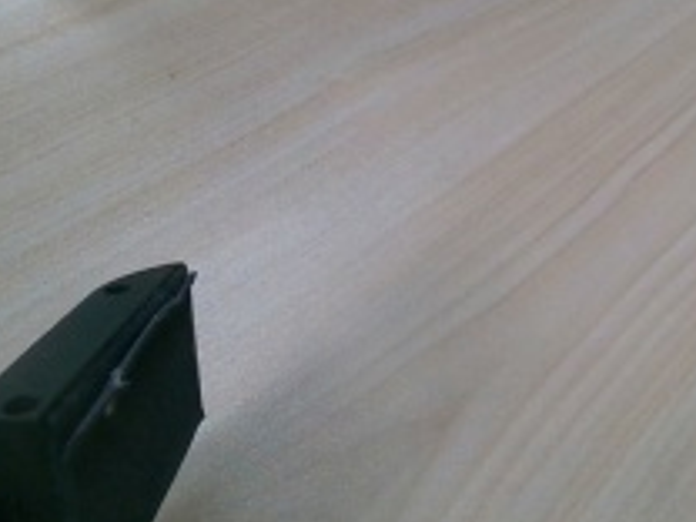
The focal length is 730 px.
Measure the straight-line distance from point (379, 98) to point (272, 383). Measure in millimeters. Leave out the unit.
77
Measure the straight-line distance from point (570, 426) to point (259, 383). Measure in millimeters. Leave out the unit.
65
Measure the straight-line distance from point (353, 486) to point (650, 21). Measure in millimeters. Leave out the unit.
167
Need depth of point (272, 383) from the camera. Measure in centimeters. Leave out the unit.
14.1
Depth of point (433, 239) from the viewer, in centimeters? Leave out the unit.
16.3
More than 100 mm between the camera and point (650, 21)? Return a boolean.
True
